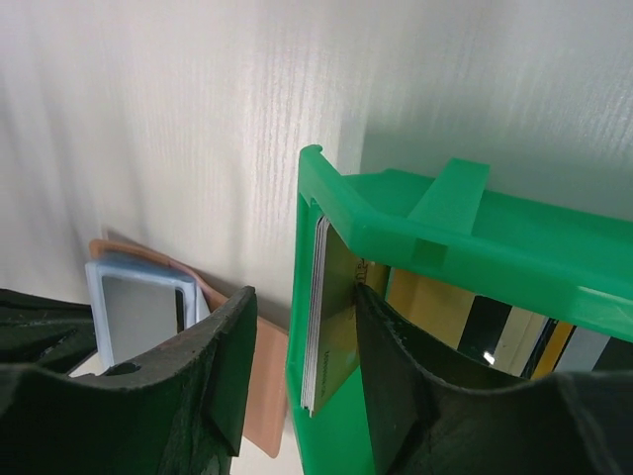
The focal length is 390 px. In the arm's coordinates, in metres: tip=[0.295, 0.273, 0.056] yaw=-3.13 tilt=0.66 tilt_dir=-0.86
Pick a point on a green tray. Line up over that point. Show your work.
Green tray: pixel (526, 237)
Spot straight below the gripper: (306, 293)
Gap right in the picture ~ 0.069 m
Gap up in the picture ~ 0.035 m
Picture right, in the arm's axes = (cos(yaw), sin(yaw)) = (cos(-3.13), sin(-3.13)) = (-1.000, -0.012)
Picture up, in the arm's axes = (-sin(yaw), cos(yaw)) = (0.012, -1.000)
Move = gap right * picture right + gap up * picture up = 0.069 * (-1.000, -0.012) + 0.035 * (0.012, -1.000) = (-0.069, -0.036) m
New position = tip + move = (0.295, 0.273) + (-0.069, -0.036) = (0.226, 0.237) m
Distance to move = sqrt((-0.069)**2 + (-0.036)**2) = 0.078 m
Lined up before moving (within 0.02 m)? 0.078 >= 0.02, so no
